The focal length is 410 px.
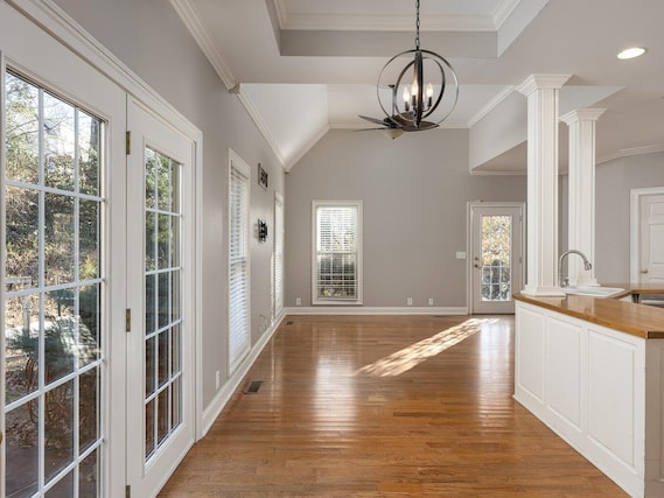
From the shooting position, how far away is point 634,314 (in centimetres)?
246

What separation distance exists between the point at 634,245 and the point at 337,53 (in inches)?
220

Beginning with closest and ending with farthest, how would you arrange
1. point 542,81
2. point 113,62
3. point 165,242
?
point 113,62 < point 165,242 < point 542,81

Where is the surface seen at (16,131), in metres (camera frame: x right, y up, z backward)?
(-0.91, 0.34, -1.17)

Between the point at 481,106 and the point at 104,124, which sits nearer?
the point at 104,124

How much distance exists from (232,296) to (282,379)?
968mm

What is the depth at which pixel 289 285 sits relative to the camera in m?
7.69

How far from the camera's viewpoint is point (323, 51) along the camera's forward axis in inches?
120

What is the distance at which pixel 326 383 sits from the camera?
3843 millimetres

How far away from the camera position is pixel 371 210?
766 cm

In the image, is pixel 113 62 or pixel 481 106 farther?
pixel 481 106

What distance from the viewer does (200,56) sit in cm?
273

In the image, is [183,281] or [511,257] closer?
[183,281]

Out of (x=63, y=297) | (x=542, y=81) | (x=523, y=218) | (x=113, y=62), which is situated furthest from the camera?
(x=523, y=218)

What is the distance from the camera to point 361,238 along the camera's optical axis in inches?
302

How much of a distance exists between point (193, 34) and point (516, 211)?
674 centimetres

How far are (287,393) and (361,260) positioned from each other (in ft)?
14.2

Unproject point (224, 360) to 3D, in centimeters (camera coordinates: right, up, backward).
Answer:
(-89, -93, -336)

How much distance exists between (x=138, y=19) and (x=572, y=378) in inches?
125

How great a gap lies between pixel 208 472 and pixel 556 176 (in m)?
3.29

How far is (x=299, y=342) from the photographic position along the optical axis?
5488mm

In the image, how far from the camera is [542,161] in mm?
3303

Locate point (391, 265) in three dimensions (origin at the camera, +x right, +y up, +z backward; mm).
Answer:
(1117, -309, -7676)
